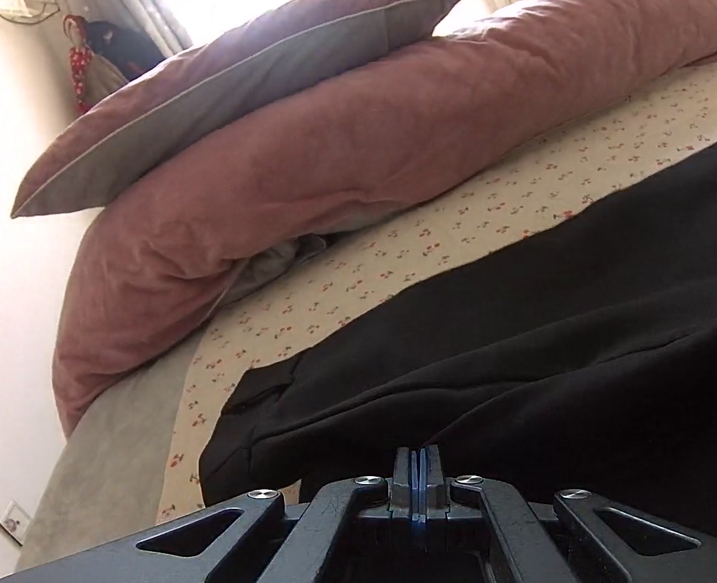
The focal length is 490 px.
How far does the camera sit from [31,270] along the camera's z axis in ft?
4.279

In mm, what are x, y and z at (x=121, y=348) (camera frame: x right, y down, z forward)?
(-295, 63, 550)

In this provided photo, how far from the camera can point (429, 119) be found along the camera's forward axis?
50.0 cm

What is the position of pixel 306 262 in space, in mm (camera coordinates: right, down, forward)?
(-63, -35, 584)

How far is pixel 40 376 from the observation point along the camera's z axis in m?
1.158

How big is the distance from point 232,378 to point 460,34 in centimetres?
50.9

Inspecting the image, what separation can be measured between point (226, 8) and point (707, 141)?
90.27 inches

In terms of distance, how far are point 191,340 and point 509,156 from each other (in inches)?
17.40

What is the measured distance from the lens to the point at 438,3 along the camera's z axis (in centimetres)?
54.7

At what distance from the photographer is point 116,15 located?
1.927 m

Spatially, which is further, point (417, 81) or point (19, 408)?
point (19, 408)

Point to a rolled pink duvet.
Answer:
(420, 105)

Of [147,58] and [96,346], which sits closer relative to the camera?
[96,346]

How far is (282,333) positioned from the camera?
17.51 inches

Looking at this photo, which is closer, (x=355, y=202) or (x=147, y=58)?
(x=355, y=202)

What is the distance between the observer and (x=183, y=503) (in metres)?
0.302

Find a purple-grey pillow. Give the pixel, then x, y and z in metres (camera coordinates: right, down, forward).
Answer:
(238, 85), at (-0.161, -0.268, 0.582)

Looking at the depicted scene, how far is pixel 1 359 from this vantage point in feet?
3.458

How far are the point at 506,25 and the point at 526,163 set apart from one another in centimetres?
19.3
